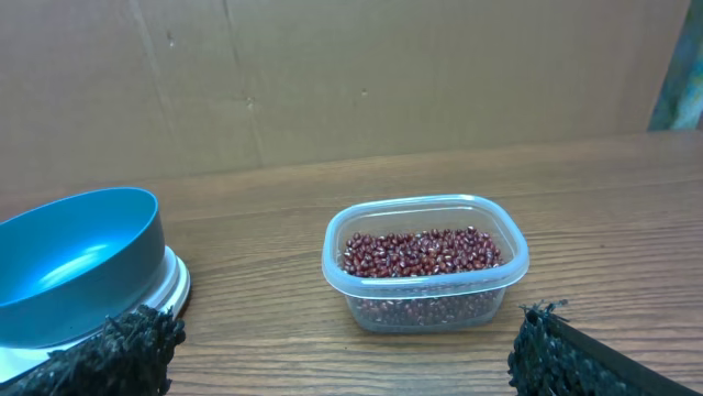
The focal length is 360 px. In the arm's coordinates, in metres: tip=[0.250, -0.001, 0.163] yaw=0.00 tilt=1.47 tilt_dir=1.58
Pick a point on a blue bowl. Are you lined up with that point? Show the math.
Blue bowl: pixel (81, 246)
Going straight down, the gripper lands: below the image
Offset right in the image ≈ -0.296 m
Offset up in the image ≈ 0.225 m
Image right, in the arm's axes = (cos(yaw), sin(yaw)) = (cos(0.00), sin(0.00)) = (1.000, 0.000)
Image up, in the arm's axes = (-sin(yaw), cos(yaw)) = (0.000, 1.000)
Move = offset right × image right + offset up × image up = -0.296 × (1.000, 0.000) + 0.225 × (0.000, 1.000) = (-0.296, 0.225) m
Goal = tip + move = (0.250, -0.001) + (-0.296, 0.225) = (-0.046, 0.224) m
Distance to move = √((-0.296)² + 0.225²) = 0.372 m
Lined up (within 0.02 m)? 0.372 ≥ 0.02, so no
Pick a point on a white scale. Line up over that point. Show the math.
White scale: pixel (167, 295)
Going straight down, the gripper lands: below the image
Offset right in the image ≈ -0.188 m
Offset up in the image ≈ 0.174 m
Image right, in the arm's axes = (cos(yaw), sin(yaw)) = (cos(0.00), sin(0.00)) = (1.000, 0.000)
Image up, in the arm's axes = (-sin(yaw), cos(yaw)) = (0.000, 1.000)
Move = offset right × image right + offset up × image up = -0.188 × (1.000, 0.000) + 0.174 × (0.000, 1.000) = (-0.188, 0.174) m
Goal = tip + move = (0.250, -0.001) + (-0.188, 0.174) = (0.062, 0.173) m
Distance to move = √((-0.188)² + 0.174²) = 0.256 m
Lined up before the move (within 0.02 m)? 0.256 ≥ 0.02, so no
